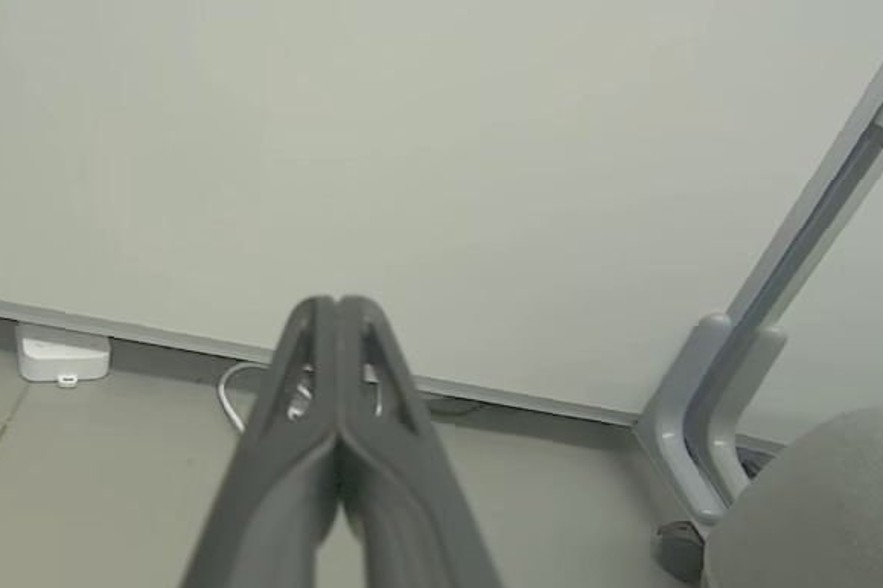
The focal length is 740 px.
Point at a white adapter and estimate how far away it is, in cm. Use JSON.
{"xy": [63, 355], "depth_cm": 80.5}
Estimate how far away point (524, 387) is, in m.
0.89
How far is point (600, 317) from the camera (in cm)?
85.0
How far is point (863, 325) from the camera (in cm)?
89.3
